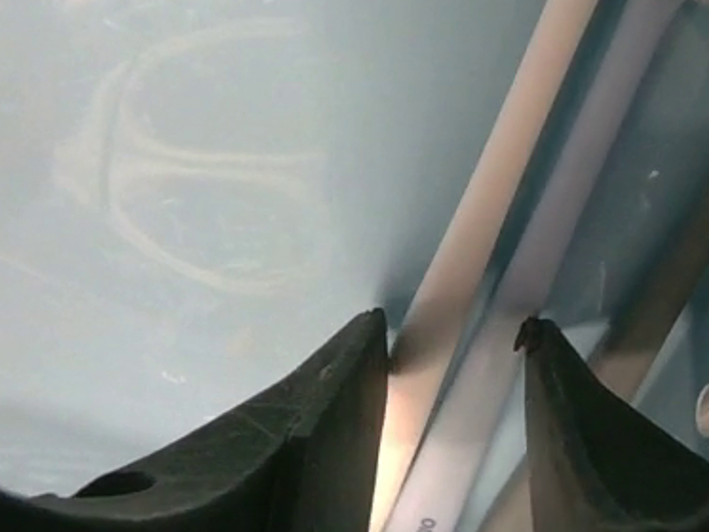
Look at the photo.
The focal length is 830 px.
### Please verify whether the lens is less than 6 centimeters from the point at (35, 31).
(A) No
(B) Yes
A

### What depth does the camera see the point at (135, 329) at?
(A) 8 centimeters
(B) 17 centimeters
B

### How far would I have to move to get from the point at (234, 69) to the point at (632, 54) in a straight line?
(A) 4 centimeters
(B) 2 centimeters
(C) 6 centimeters
(D) 1 centimeter
C

